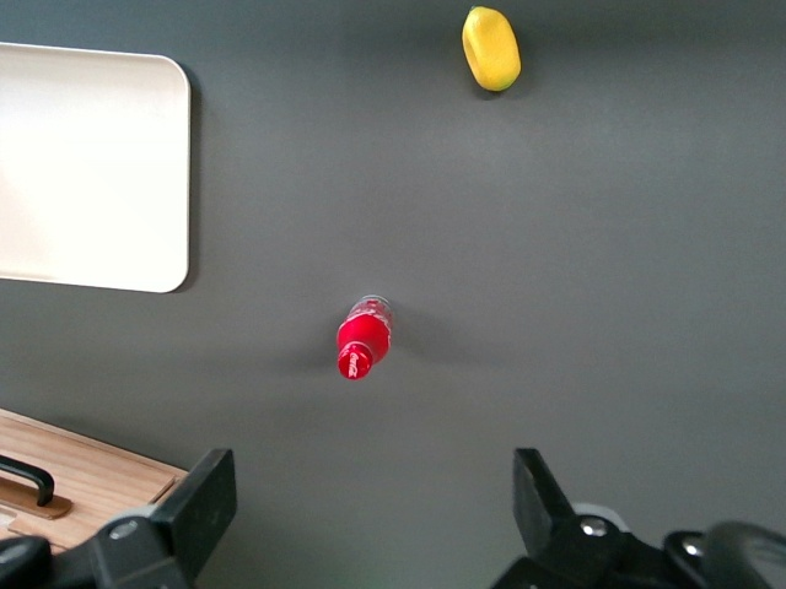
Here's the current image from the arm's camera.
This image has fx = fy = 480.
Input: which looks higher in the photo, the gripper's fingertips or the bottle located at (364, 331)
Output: The bottle located at (364, 331) is higher in the photo.
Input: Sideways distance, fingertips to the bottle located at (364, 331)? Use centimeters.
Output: That's 2.2 cm to the left.
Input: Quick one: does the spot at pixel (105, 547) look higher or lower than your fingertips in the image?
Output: The spot at pixel (105, 547) is lower in the image.
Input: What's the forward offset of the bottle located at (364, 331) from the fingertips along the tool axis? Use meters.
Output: The bottle located at (364, 331) is 0.266 m ahead.
